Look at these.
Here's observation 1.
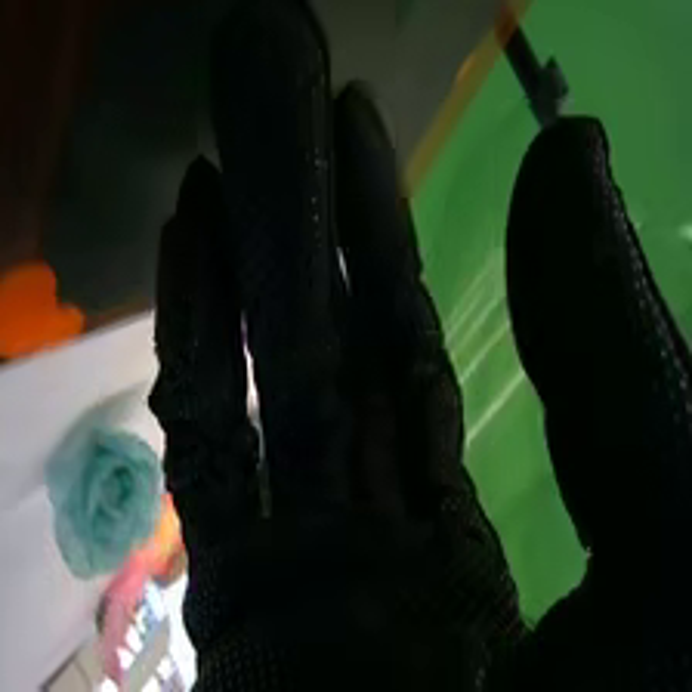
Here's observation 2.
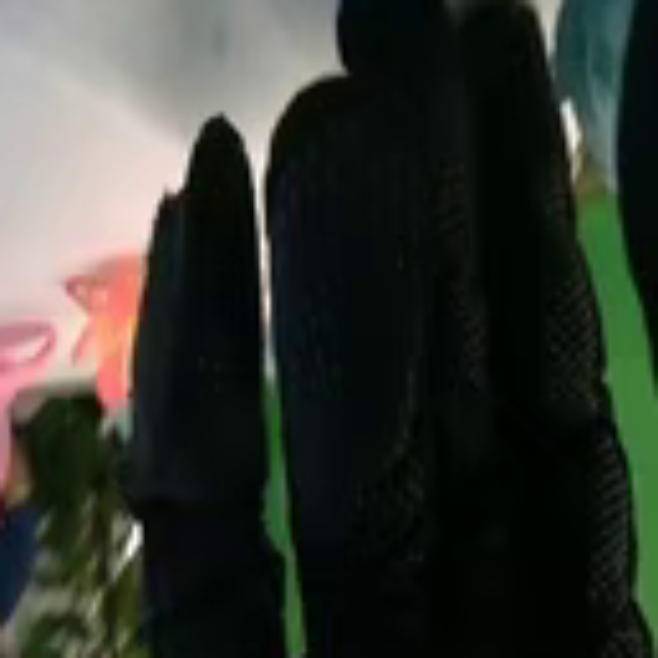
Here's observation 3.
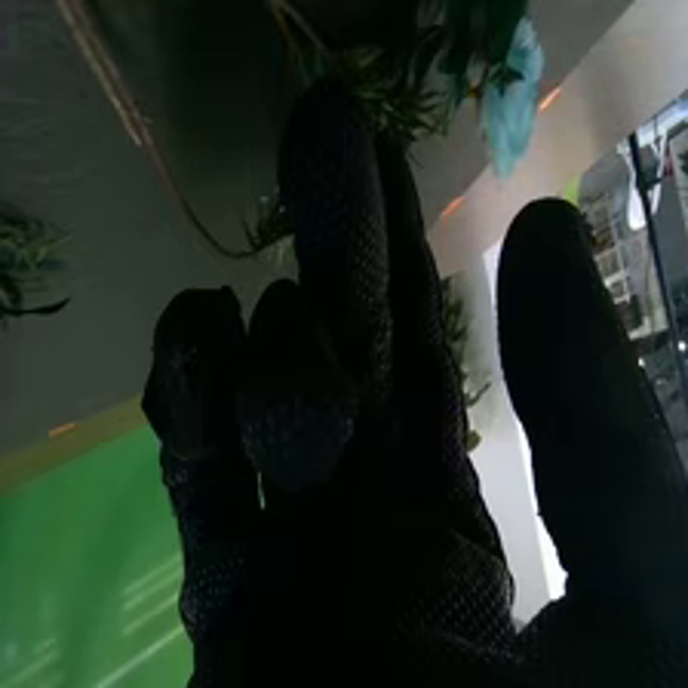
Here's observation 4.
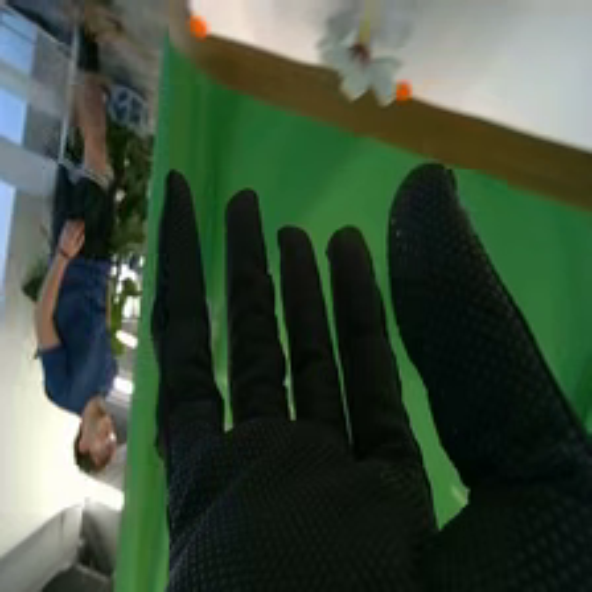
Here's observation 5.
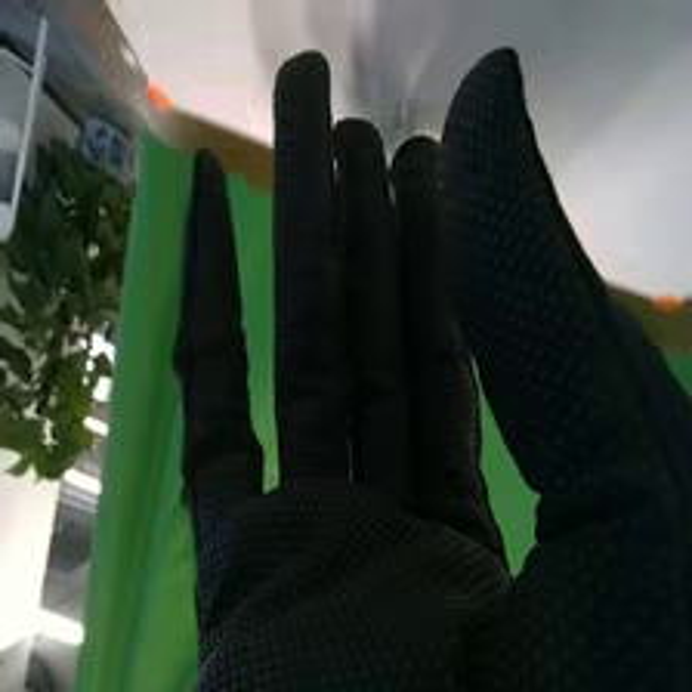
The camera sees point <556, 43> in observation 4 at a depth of 5.3 inches.
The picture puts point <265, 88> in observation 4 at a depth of 9.3 inches.
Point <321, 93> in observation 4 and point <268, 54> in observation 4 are 1.6 inches apart.
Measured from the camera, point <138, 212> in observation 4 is 97.9 inches away.
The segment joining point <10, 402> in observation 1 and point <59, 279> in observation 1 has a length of 1.3 inches.
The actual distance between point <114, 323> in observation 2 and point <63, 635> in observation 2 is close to 120.4 inches.
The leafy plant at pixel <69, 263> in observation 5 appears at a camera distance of 87.0 inches.
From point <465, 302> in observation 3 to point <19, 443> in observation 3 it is 115.7 inches.
